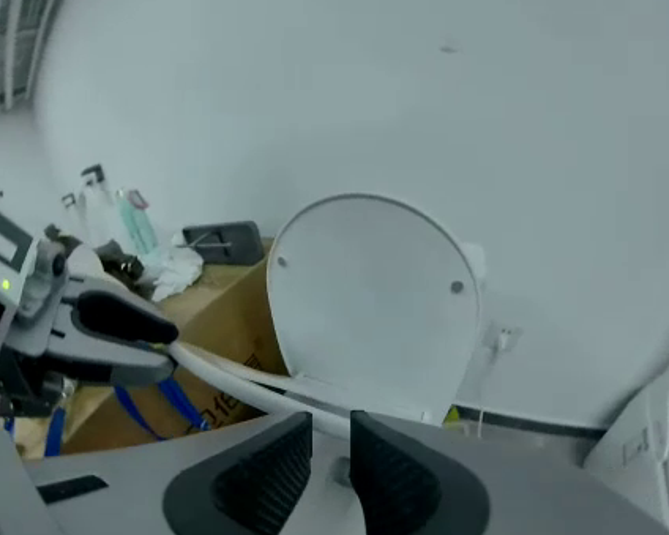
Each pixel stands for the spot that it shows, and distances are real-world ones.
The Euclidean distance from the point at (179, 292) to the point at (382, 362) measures nineteen inches.
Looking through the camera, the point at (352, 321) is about fifteen inches away.
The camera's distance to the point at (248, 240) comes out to twenty-three inches.
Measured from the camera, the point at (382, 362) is sixteen inches away.
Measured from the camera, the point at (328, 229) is fourteen inches away.
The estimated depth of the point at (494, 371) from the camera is twenty-three inches.
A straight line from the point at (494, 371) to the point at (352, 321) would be twenty-one inches long.
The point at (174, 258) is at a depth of twenty-two inches.
